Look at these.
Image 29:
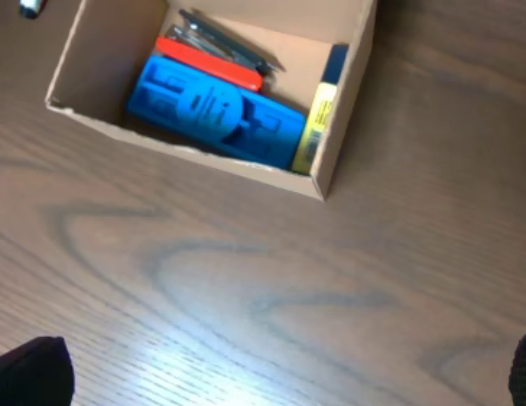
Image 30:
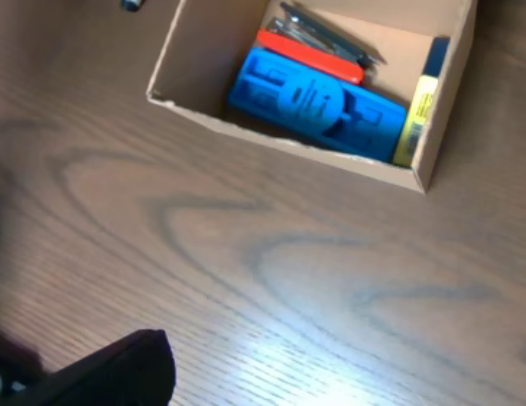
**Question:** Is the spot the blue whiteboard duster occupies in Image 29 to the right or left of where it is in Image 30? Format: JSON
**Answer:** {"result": "left"}

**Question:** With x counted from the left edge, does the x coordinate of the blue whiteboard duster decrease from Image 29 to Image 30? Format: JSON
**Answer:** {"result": "no"}

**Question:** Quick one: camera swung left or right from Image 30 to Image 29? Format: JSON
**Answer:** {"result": "right"}

